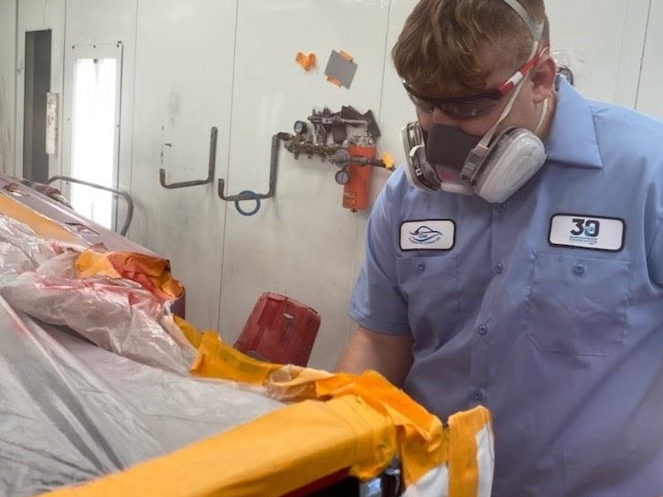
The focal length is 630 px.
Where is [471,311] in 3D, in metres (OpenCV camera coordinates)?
(0.25, 0.11, 1.14)

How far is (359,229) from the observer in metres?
2.41

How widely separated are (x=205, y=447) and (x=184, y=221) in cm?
281

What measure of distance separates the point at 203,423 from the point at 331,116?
1863 mm

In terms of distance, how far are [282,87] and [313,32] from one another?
27 cm

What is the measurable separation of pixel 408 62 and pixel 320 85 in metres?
1.57

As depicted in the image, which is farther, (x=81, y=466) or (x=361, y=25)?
(x=361, y=25)

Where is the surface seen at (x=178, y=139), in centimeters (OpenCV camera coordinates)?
(-78, -56, 316)

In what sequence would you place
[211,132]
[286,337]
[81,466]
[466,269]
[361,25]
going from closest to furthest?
[81,466]
[466,269]
[286,337]
[361,25]
[211,132]

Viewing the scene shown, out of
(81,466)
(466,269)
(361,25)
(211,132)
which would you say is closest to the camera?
(81,466)

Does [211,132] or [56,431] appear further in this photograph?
[211,132]

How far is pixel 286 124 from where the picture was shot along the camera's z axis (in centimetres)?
262

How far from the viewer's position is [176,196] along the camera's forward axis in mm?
3239

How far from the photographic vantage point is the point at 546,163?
3.43ft

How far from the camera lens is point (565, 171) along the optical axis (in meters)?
1.05

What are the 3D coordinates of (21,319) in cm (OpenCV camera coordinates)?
(-42, 9, 83)

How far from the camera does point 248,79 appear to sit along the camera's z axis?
2.76 meters

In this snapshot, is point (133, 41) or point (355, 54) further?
point (133, 41)

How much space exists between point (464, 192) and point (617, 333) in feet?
1.05

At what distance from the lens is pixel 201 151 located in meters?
3.05

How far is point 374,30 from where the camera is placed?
7.46 feet

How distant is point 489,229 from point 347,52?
1.46m

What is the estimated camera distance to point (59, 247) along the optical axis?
4.22ft
